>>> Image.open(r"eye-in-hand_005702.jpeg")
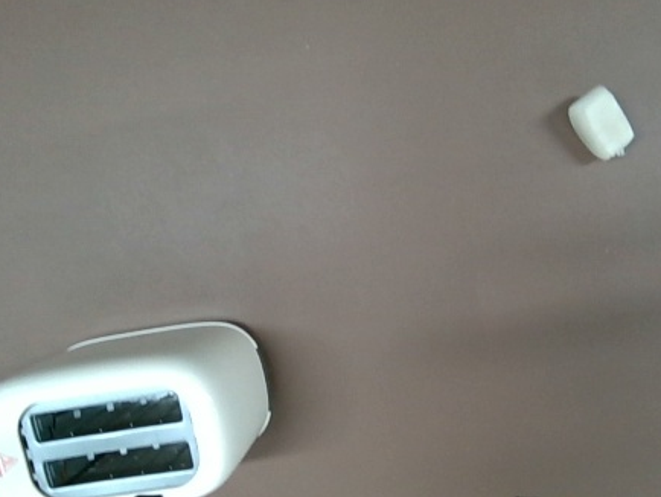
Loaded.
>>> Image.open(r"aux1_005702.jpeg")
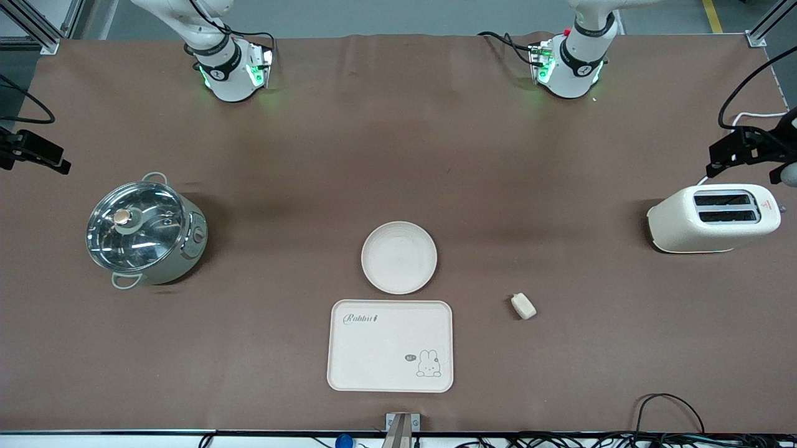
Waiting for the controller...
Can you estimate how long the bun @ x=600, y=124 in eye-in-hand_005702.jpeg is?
6.9 cm
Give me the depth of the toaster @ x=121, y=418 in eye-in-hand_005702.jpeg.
51.6 cm
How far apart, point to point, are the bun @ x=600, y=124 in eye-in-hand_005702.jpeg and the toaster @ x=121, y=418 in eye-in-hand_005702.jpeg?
51.7 cm
